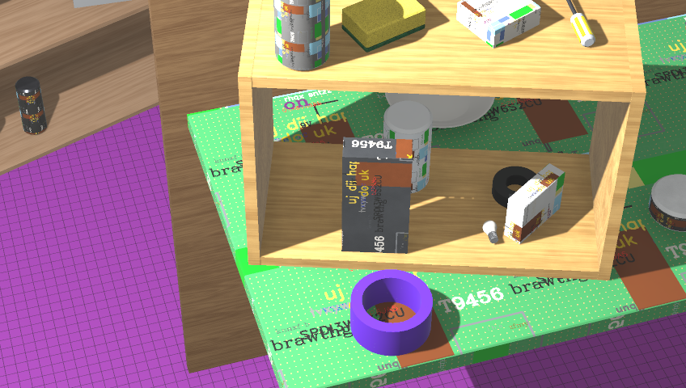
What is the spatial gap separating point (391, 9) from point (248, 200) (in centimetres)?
31.4

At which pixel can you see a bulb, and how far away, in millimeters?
[491,230], 2079 millimeters

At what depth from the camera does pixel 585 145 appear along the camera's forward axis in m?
2.242

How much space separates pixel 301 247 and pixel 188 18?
502 mm

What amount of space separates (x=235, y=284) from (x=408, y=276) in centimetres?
90.9

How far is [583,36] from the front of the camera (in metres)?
1.868

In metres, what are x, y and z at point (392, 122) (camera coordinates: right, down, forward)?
(0.067, -0.096, 2.072)

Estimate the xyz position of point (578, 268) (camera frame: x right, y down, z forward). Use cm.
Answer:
(31.3, 9.9, 205.4)

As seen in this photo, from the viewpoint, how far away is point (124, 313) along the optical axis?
310.9 cm

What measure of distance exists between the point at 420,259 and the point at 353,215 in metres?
0.115

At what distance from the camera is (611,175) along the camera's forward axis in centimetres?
196.4

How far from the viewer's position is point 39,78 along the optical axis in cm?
359.1

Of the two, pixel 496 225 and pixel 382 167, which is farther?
pixel 496 225

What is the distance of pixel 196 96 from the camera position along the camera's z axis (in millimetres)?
2510

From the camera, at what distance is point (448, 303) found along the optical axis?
6.663 feet

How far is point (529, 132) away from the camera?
2.261 m

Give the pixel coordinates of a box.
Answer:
[376, 195]

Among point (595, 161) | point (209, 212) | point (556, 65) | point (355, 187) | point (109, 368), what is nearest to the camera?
point (556, 65)

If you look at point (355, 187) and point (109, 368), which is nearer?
point (355, 187)
